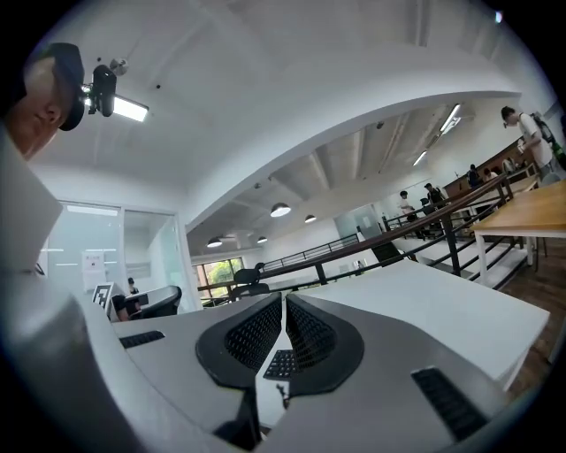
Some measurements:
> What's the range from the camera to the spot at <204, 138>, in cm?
195.5 cm
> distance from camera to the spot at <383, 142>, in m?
3.309 m
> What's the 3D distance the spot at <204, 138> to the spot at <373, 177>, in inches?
265.4 in
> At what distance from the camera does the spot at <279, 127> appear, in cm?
134.6 cm
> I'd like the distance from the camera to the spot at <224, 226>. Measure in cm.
549.0 cm
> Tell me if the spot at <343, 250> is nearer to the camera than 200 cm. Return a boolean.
True
